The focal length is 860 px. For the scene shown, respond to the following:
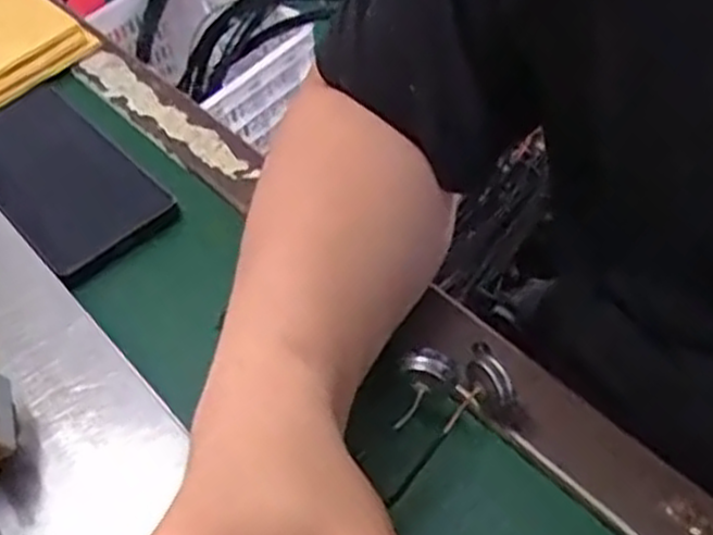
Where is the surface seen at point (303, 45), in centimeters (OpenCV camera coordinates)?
(-9.0, -37.7, 146.5)

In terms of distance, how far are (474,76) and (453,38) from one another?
17 millimetres

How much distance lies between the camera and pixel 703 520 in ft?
1.123

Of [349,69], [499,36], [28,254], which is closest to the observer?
[499,36]

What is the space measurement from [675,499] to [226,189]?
0.948 ft

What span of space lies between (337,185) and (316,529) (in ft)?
0.580

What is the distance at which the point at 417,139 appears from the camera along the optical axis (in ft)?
1.258

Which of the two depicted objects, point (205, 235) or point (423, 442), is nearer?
point (423, 442)

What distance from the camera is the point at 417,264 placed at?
39.4 cm

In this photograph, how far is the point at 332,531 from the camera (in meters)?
0.223

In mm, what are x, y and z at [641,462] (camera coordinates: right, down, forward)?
(118, 81, 363)

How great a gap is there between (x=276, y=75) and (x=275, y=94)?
3.9 centimetres

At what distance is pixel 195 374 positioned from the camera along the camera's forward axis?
54.0 cm

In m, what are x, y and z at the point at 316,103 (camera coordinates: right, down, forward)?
(-0.019, -0.077, 0.407)

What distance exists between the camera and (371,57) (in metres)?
0.380

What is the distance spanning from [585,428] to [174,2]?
151.0cm

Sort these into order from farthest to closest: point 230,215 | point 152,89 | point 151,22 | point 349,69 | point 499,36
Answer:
1. point 151,22
2. point 152,89
3. point 230,215
4. point 349,69
5. point 499,36

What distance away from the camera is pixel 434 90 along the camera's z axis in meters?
0.366

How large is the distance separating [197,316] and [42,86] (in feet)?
0.675

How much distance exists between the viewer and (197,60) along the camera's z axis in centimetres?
157.4

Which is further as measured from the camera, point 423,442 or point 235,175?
point 235,175

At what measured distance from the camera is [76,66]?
59.7 centimetres

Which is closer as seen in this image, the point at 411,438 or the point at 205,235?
the point at 411,438
